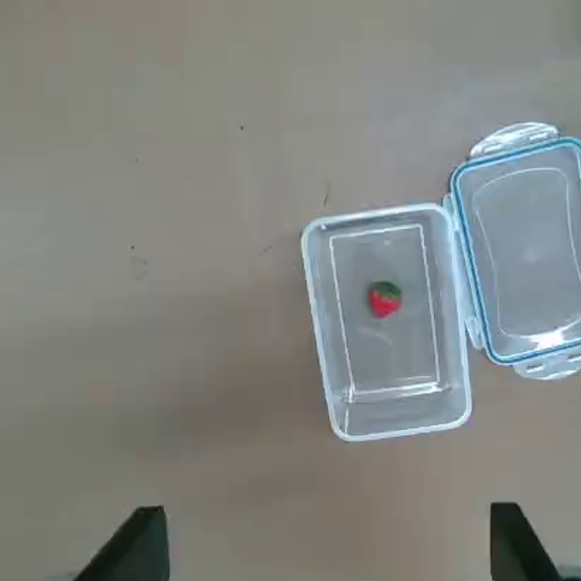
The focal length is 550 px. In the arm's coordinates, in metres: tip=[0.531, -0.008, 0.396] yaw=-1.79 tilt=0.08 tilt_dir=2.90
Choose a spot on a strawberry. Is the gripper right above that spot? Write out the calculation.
Strawberry: pixel (385, 298)
Spot straight below the gripper: (356, 294)
Error right in the image ≈ 0.027 m
Error up in the image ≈ -0.003 m
Image right, in the arm's axes = (cos(yaw), sin(yaw)) = (cos(-1.79), sin(-1.79)) = (-0.217, -0.976)
Image up, in the arm's axes = (-sin(yaw), cos(yaw)) = (0.976, -0.217)
Move = error right · image right + error up · image up = 0.027 · (-0.217, -0.976) + (-0.003) · (0.976, -0.217) = (-0.009, -0.026) m
New position = tip + move = (0.531, -0.008) + (-0.009, -0.026) = (0.522, -0.034) m
Length of the move = √((-0.009)² + (-0.026)²) = 0.028 m
Lined up (within 0.02 m)? 0.028 ≥ 0.02, so no
